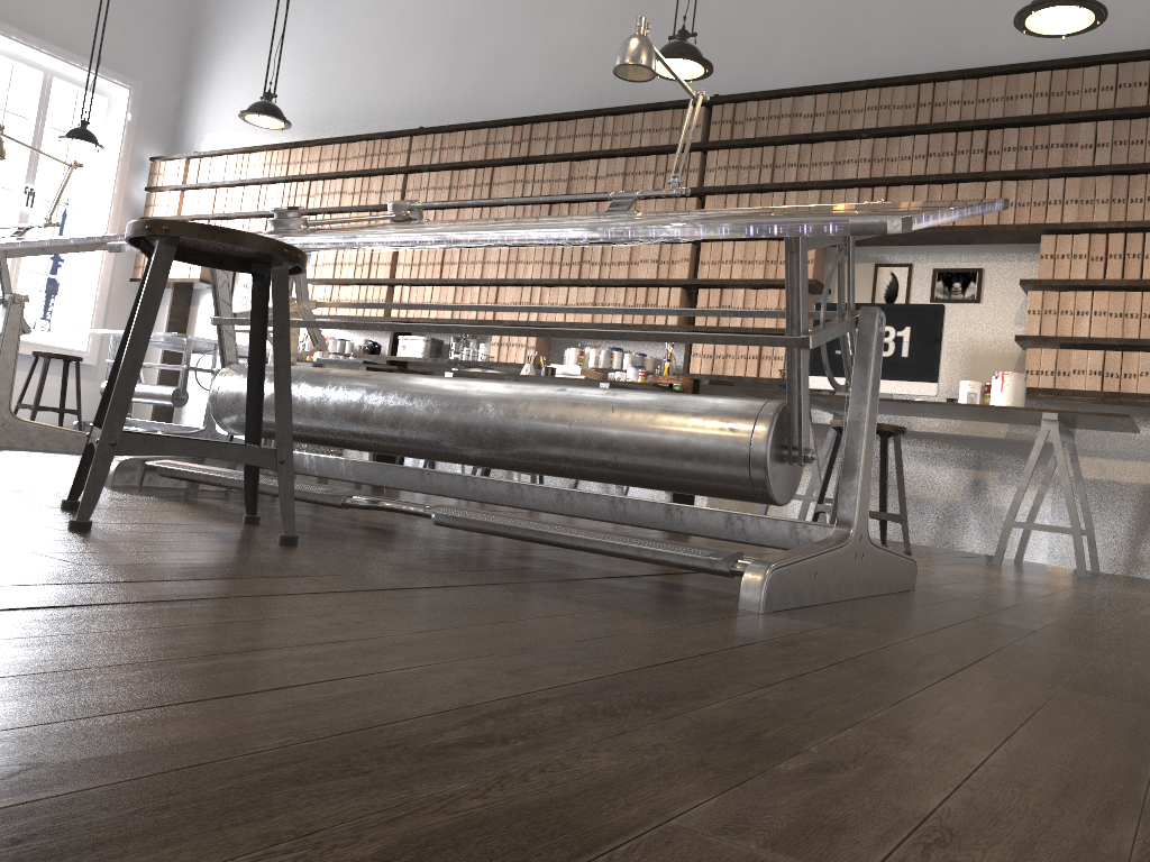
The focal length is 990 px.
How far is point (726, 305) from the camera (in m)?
5.655
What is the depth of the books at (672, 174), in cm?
600.0
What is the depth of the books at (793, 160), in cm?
559.2
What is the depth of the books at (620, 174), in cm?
619.2
